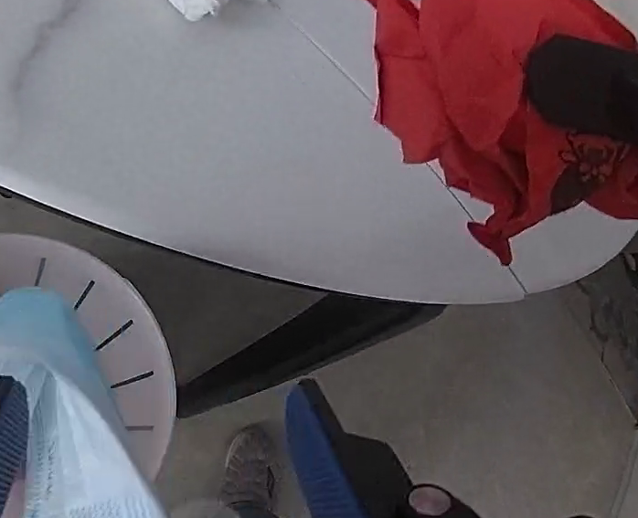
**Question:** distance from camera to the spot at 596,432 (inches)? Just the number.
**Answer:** 62.0

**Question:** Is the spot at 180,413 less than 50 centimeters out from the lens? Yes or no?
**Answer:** no

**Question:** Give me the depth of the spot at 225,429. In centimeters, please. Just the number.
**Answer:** 96.1

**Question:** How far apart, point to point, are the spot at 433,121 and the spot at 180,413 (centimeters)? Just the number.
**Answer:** 87.6

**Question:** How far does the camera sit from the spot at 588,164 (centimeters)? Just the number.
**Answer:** 11.2

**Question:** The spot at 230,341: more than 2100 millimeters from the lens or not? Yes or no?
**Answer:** no

